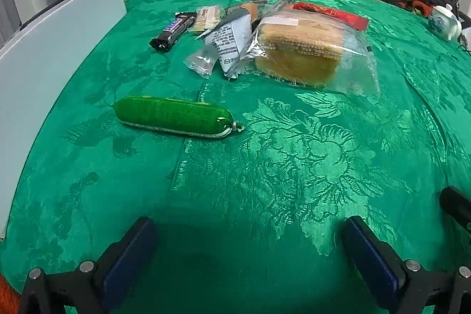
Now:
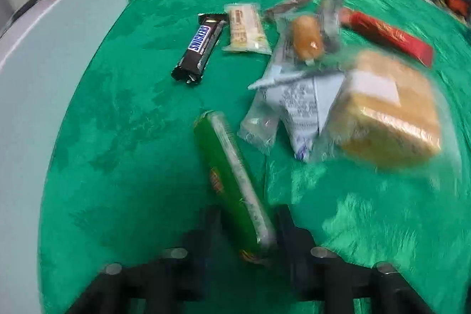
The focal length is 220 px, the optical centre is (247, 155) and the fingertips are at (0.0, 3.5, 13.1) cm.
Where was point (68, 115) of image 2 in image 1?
[73, 78]
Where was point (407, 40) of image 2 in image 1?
[341, 14]
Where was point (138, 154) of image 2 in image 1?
[119, 89]
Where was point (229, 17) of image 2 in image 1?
[197, 14]
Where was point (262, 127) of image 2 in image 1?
[203, 61]
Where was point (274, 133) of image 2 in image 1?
[212, 65]
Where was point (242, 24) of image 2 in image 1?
[205, 16]
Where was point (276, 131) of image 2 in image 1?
[214, 64]
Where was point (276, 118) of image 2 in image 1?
[214, 57]
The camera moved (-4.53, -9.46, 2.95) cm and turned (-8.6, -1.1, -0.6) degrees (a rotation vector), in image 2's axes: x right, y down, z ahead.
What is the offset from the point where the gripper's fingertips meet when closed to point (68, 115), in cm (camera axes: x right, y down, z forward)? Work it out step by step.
Match in image 1: (73, 78)
Lens distortion: too large to triangulate
Estimated depth ≈ 16.9 cm
Right of the camera ≈ -18.7 cm
Down from the camera ≈ -4.1 cm
From the fingertips = (right, down, depth) − fingertips = (-18.7, -4.1, 16.9) − (0.0, 3.5, 13.1) = (-18.7, -7.6, 3.8) cm
Would closing now pinch that exact spot? no
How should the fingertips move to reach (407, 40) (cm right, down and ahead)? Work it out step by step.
Match in image 1: (341, 14)
Lens distortion: too large to triangulate
Estimated depth ≈ 17.2 cm
Right of the camera ≈ 18.0 cm
Down from the camera ≈ -12.9 cm
From the fingertips = (right, down, depth) − fingertips = (18.0, -12.9, 17.2) − (0.0, 3.5, 13.1) = (18.0, -16.4, 4.1) cm
Would closing now pinch that exact spot? no
